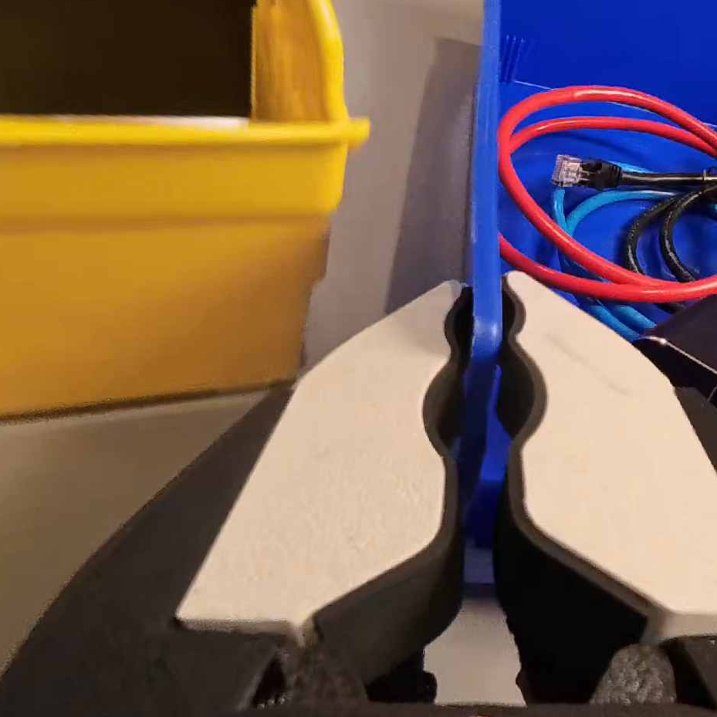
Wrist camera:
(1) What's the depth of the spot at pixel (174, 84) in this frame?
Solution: It's about 25.8 cm away.
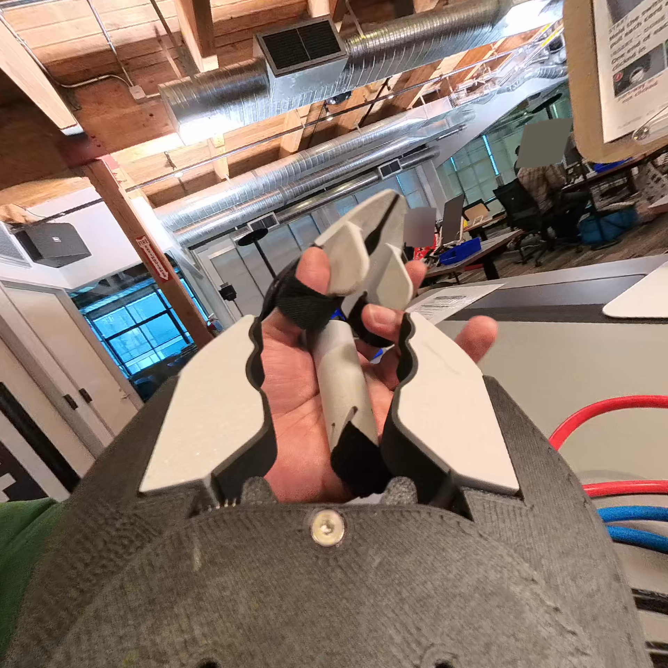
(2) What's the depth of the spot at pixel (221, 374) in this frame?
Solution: It's about 9.0 cm away.
